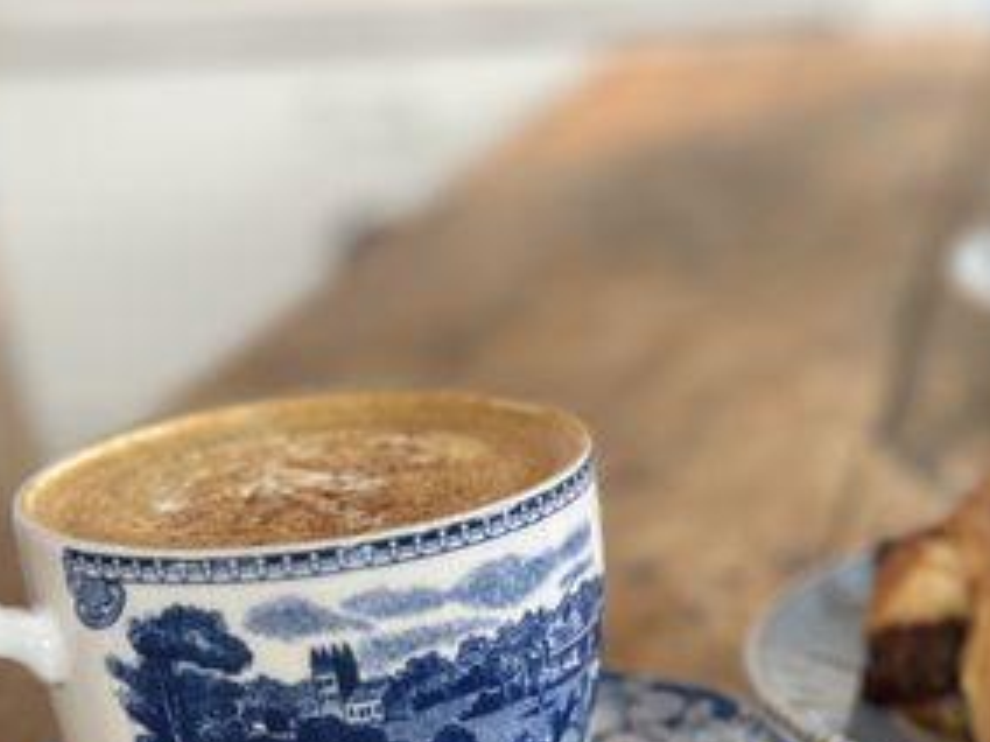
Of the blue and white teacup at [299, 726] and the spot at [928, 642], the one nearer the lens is the blue and white teacup at [299, 726].
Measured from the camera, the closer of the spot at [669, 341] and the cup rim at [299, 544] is the cup rim at [299, 544].
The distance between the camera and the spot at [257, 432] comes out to 57 cm.
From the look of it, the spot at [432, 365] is 93 cm from the camera.
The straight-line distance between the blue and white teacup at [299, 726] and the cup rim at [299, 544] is 3 cm.
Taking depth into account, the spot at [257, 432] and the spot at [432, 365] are 36 cm apart.
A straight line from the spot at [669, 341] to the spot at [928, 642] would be 38 cm long.
